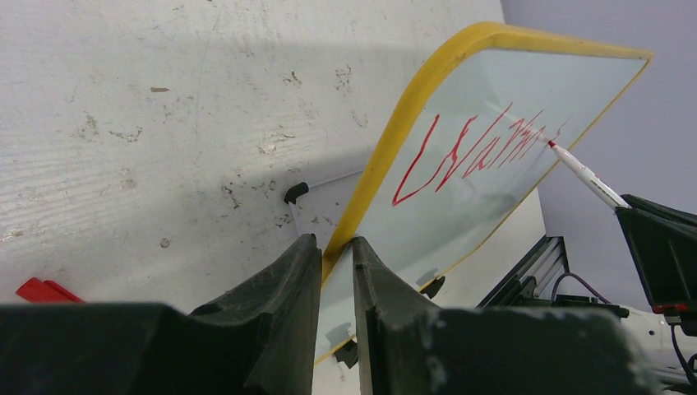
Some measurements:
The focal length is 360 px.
Input: Suppose the marker at (584,173) gets nudged to the right in the picture; would it end up more centred?
Output: no
Input: Placing a thin print of this photo face down on a lightbox and looking down through the paper, which side would the whiteboard at (514,84) appear on: left or right?
Output: left
